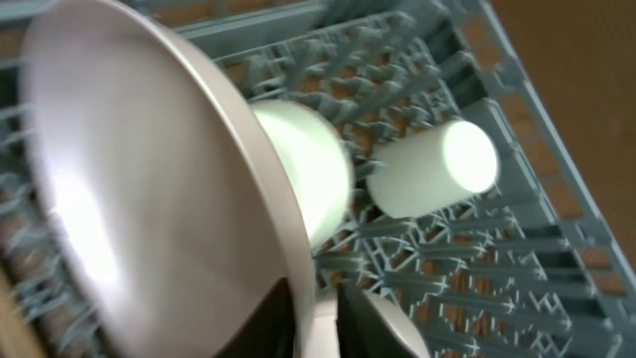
Question: If I'm the end effector, what's the offset to the wooden stick seen at 16,332 from my fingertips in cm? Format: JSON Positive means right and down and forward.
Answer: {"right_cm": -18.0, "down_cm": 9.3, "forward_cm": 6.3}

Question: Tell me whether the white cup seen at 438,168 is left or right of the end effector. Format: JSON
Answer: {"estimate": "right"}

Question: Measured only along the gripper's pointing direction, how far away from the fingertips is the grey dish rack seen at 484,268 in cm? Format: JSON
Answer: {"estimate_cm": 21.2}

Question: Quick one: lateral offset from the jaws to the grey dish rack seen at 484,268 in cm? Format: JSON Count right as positive.
Answer: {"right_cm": 18.7}

